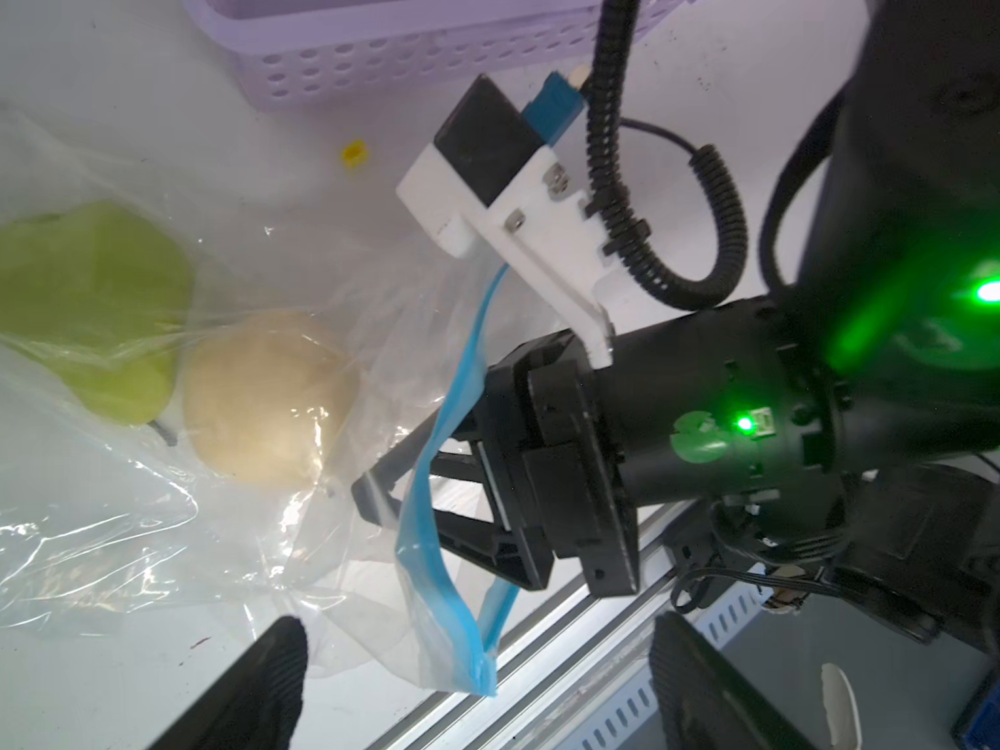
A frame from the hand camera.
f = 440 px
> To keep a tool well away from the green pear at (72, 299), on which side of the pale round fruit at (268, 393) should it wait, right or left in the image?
Right
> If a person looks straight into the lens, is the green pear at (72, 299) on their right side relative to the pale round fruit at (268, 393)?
Yes
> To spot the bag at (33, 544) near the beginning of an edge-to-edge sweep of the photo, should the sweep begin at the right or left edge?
Left
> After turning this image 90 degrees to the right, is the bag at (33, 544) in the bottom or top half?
Top
